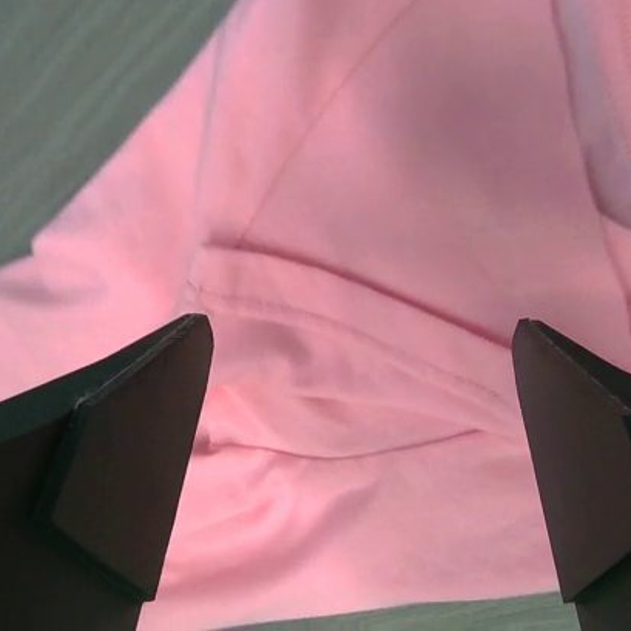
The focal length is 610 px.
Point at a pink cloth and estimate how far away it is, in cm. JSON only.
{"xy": [440, 136], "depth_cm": 19.2}
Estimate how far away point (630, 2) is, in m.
0.161
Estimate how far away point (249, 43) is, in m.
0.209
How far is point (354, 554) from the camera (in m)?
0.252
